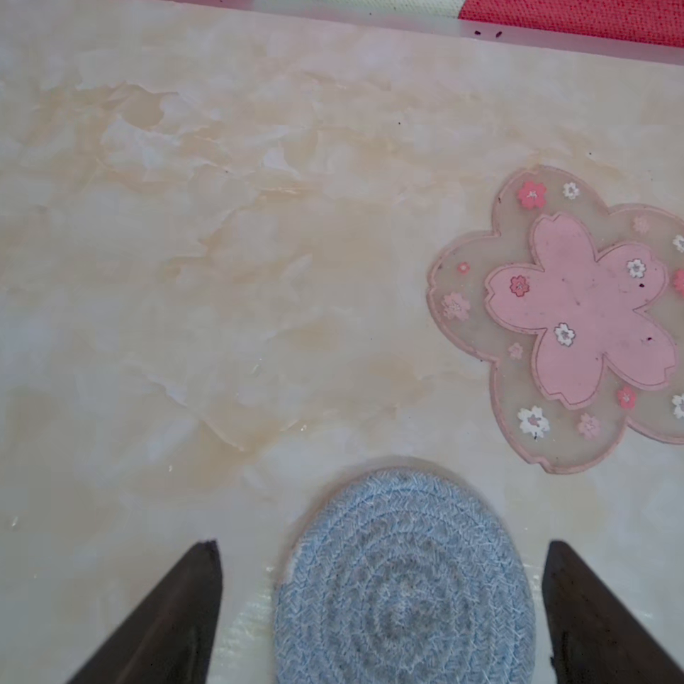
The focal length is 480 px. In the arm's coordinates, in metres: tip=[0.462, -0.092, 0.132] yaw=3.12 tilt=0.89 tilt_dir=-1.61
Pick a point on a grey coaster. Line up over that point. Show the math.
Grey coaster: at (402, 604)
Where the gripper would land: (371, 542)
Error right in the picture ≈ 0.012 m
Error up in the picture ≈ -0.021 m
Picture right, in the arm's axes = (cos(yaw), sin(yaw)) = (cos(3.12), sin(3.12)) = (-1.000, 0.022)
Picture up, in the arm's axes = (-sin(yaw), cos(yaw)) = (-0.022, -1.000)
Move = error right × picture right + error up × picture up = 0.012 × (-1.000, 0.022) + (-0.021) × (-0.022, -1.000) = (-0.012, 0.021) m
Target = tip + move = (0.462, -0.092) + (-0.012, 0.021) = (0.450, -0.071) m
Distance to move = √((-0.012)² + 0.021²) = 0.024 m
Lined up already (within 0.02 m)? 0.024 ≥ 0.02, so no
